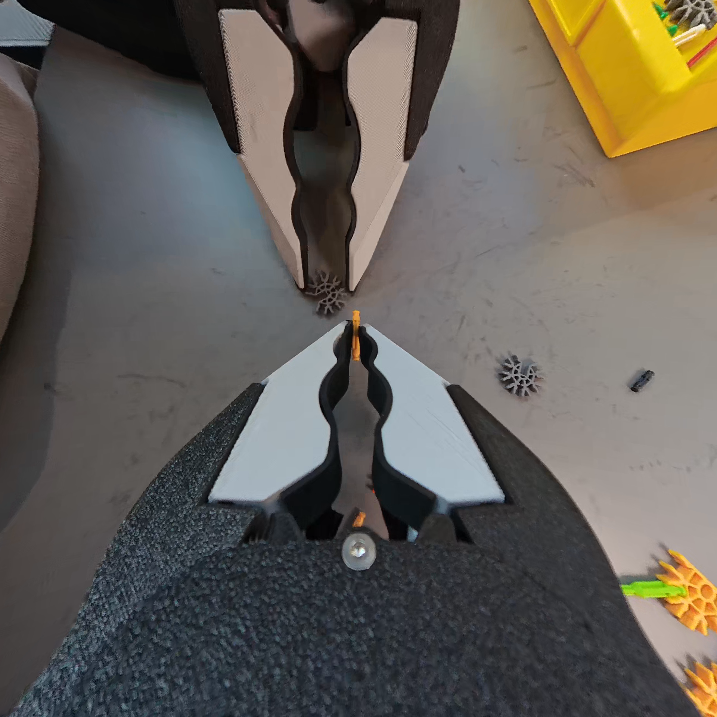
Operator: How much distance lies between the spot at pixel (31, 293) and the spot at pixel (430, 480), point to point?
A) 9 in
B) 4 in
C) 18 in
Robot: A)
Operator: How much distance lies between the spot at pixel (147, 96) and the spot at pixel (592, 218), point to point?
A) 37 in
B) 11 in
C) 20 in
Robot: B)
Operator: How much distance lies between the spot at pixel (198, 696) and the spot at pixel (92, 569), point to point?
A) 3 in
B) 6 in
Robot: B)
